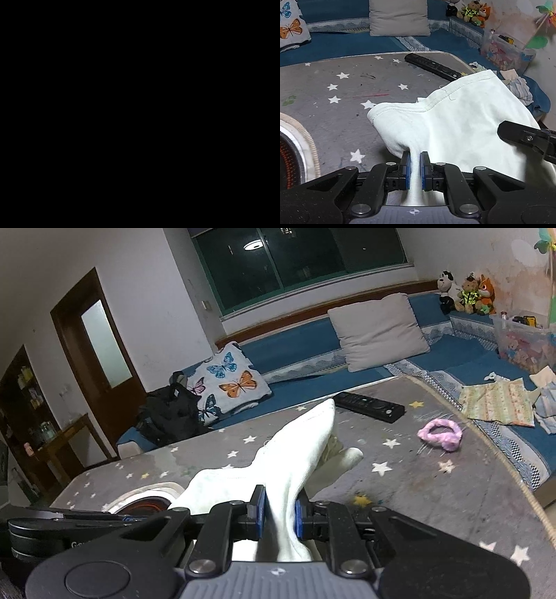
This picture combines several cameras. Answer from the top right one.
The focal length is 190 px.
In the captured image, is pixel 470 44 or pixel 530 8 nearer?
pixel 530 8

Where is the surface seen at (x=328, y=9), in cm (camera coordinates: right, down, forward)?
(-78.9, -91.0, 133.0)

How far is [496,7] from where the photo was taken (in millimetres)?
1476

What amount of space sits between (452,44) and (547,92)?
935 millimetres

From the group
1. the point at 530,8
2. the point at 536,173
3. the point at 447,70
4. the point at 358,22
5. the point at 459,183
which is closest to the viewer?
the point at 459,183

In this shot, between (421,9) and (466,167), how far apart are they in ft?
5.836

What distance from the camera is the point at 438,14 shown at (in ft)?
5.890

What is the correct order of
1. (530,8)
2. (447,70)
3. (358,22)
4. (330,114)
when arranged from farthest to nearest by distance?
(358,22) → (530,8) → (447,70) → (330,114)

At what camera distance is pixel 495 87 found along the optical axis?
0.685ft

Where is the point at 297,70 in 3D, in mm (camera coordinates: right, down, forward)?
(-308, -106, 396)

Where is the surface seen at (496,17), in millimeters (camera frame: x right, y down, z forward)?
(765, -917, 1515)

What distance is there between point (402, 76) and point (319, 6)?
143.5 centimetres

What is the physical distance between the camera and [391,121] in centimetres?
18.6

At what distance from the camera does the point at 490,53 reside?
4.567 feet

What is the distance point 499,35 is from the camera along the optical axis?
53.24 inches

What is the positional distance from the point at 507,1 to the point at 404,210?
186.6cm

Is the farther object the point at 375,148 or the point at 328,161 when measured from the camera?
the point at 375,148

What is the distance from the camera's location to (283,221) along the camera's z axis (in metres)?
0.043

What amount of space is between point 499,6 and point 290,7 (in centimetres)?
185.3

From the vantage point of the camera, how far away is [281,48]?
1.054 meters

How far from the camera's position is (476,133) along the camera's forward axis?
0.178m

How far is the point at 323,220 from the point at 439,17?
2077 mm

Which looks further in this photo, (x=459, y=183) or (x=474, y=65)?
(x=474, y=65)
